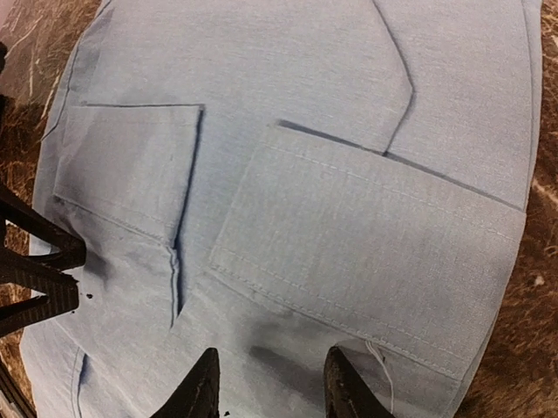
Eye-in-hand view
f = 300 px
* **point x=355, y=59 camera range:** 0.10 meters
* **nearest to cam (point x=391, y=106|point x=166, y=63):** point x=391, y=106
* **3D dist point x=166, y=63 to point x=432, y=205:** 0.14 meters
* **true distance point x=391, y=106 to point x=282, y=269:** 0.07 meters
* **straight-line distance point x=355, y=59 to point x=432, y=197:** 0.06 meters
* **farther item, point x=432, y=205 vs point x=118, y=203:** point x=118, y=203
* **point x=432, y=197 z distance from camera:** 0.09 meters
